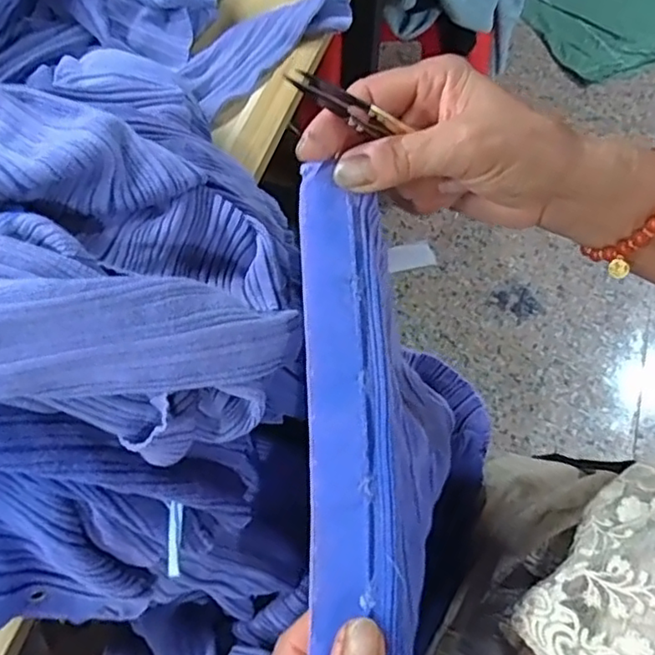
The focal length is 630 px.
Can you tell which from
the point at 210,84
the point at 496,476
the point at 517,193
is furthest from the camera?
the point at 210,84

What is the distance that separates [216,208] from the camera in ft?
1.03

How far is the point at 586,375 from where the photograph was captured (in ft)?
3.91

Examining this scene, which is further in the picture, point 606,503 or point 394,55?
point 394,55

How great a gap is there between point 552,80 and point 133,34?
4.429ft

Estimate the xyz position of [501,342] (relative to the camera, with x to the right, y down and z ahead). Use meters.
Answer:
(0.342, 0.027, 1.231)

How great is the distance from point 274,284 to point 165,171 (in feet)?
0.25

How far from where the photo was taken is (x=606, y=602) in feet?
0.97

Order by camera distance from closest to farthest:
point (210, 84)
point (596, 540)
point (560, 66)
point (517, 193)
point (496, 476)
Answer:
point (517, 193), point (596, 540), point (496, 476), point (210, 84), point (560, 66)

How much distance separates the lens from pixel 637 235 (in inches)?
12.19

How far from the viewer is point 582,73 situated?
1.60 m

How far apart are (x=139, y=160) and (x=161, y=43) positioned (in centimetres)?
31.9

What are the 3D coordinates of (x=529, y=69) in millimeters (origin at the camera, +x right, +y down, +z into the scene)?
(530, -678, 1604)

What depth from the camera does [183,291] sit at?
25.2cm

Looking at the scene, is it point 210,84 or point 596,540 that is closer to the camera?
point 596,540

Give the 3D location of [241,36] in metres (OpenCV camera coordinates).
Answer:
(-0.079, -0.267, 0.560)

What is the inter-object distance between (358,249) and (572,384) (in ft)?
3.33

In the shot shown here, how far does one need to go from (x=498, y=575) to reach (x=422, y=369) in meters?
0.20

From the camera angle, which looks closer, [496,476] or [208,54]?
[496,476]

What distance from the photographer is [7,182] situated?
0.26 metres

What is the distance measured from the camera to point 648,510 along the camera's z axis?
1.136 feet

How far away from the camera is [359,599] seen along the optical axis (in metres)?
0.26

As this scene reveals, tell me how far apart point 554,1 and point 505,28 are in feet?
2.42
